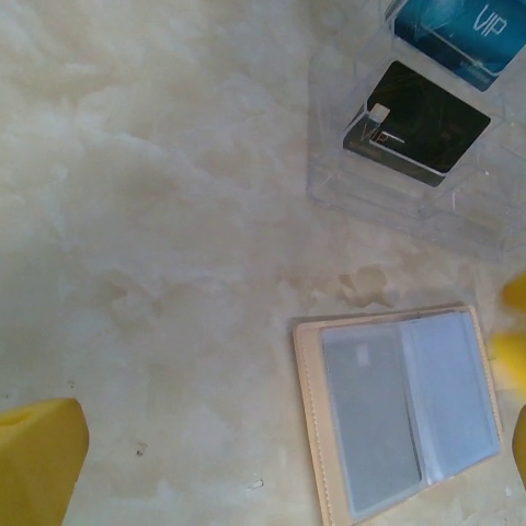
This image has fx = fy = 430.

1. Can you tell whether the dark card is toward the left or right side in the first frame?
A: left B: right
B
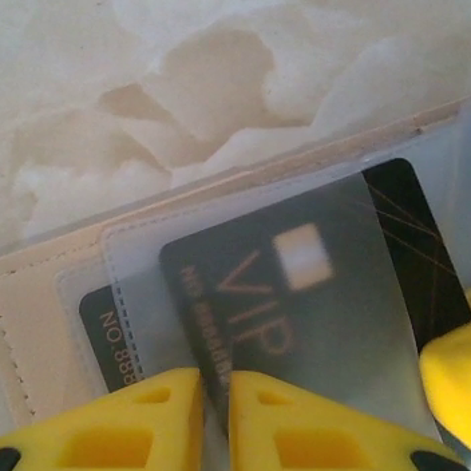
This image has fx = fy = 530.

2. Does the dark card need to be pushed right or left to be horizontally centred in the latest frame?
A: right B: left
A
